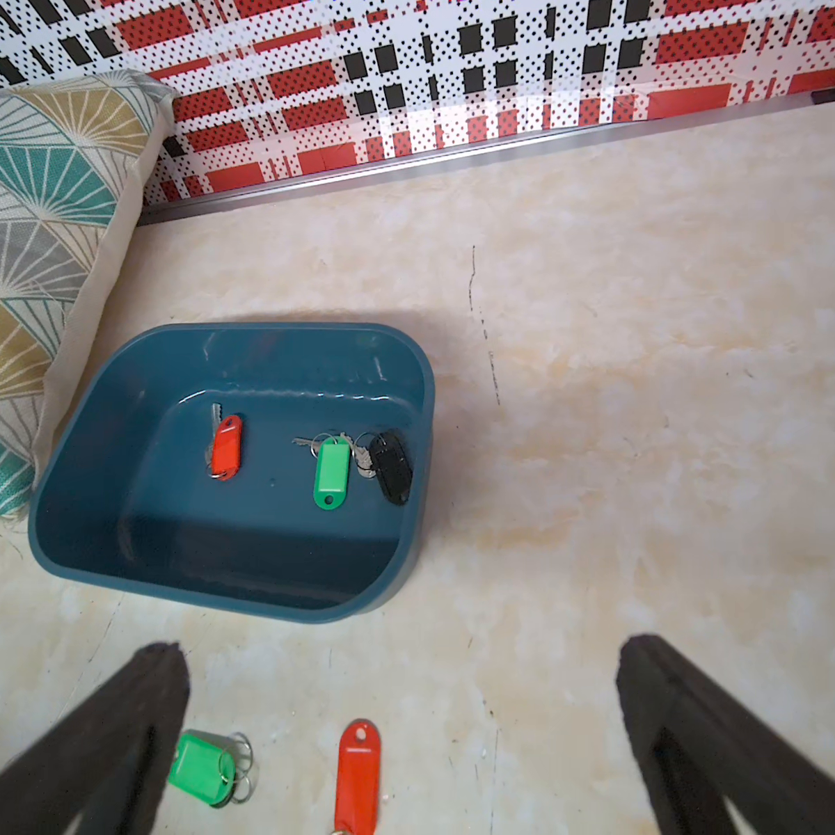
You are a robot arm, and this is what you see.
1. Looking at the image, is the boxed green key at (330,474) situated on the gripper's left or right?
Left
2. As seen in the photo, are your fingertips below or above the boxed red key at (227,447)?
Below
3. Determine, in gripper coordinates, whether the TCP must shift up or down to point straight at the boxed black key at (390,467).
Down
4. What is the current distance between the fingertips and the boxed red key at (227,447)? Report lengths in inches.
11.2 inches
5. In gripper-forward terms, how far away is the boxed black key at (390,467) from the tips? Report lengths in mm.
202 millimeters
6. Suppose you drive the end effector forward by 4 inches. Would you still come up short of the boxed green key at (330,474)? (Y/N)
Y
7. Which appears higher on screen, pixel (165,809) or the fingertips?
The fingertips
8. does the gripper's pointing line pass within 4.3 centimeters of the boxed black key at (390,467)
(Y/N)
N
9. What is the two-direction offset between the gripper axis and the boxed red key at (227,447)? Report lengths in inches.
Left 5.1 inches / down 3.5 inches
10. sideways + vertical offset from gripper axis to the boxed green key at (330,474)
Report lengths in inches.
Left 1.9 inches / down 3.6 inches
